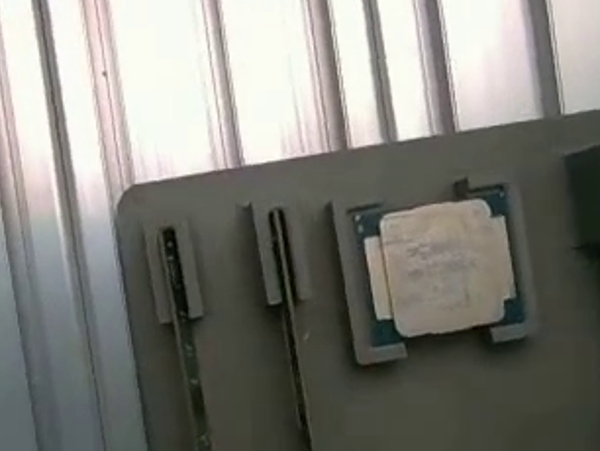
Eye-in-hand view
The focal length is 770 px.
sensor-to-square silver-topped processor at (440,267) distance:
10.6in
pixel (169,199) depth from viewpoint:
10.7in
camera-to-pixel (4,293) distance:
10.5in
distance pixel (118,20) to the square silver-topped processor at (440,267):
5.7in
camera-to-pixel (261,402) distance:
10.6in
